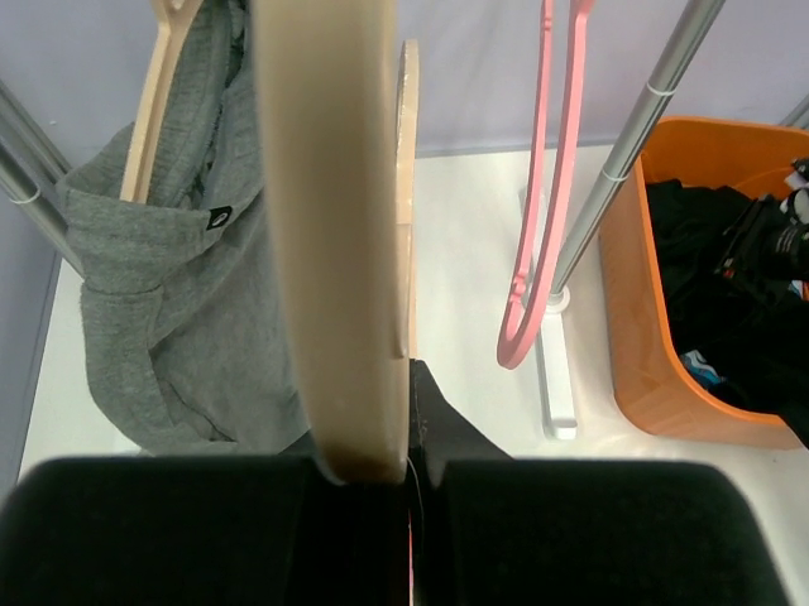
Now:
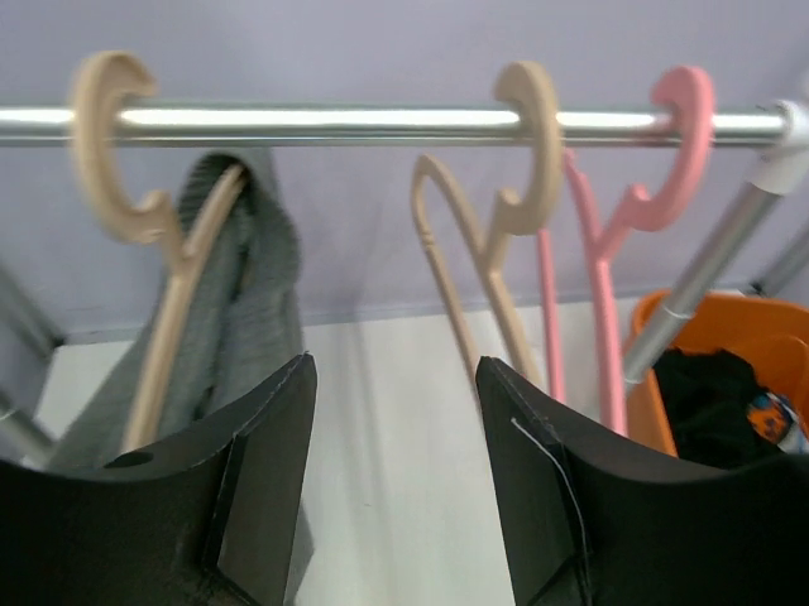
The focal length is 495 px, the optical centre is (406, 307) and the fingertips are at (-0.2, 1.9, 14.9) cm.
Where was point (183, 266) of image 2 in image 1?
[172, 19]
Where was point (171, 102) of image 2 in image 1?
out of view
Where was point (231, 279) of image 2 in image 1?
[225, 70]
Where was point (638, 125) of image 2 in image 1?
out of view
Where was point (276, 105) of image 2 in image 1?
out of view
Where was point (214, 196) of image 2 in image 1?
out of view
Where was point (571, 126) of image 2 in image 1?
out of view
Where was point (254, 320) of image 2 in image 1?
[246, 95]
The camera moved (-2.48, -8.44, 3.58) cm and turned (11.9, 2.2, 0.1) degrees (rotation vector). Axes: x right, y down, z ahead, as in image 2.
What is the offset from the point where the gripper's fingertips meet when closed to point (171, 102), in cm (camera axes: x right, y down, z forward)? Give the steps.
Match in image 1: out of view, so can't triangulate
Depth ≈ 19.9 cm
Right of the camera ≈ -9.6 cm
Down from the camera ≈ -8.4 cm
Offset = (right, down, depth) - fingertips = (-9.6, -8.4, 19.9) - (-0.2, 1.9, 14.9) = (-9.4, -10.3, 5.0) cm
Between the fingers? no
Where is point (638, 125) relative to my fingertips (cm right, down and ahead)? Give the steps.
Match in image 1: out of view, so can't triangulate
Depth ≈ 22.2 cm
Right of the camera ≈ 10.6 cm
Down from the camera ≈ -8.3 cm
Offset = (right, down, depth) - fingertips = (10.6, -8.3, 22.2) - (-0.2, 1.9, 14.9) = (10.8, -10.2, 7.3) cm
Between the fingers? no
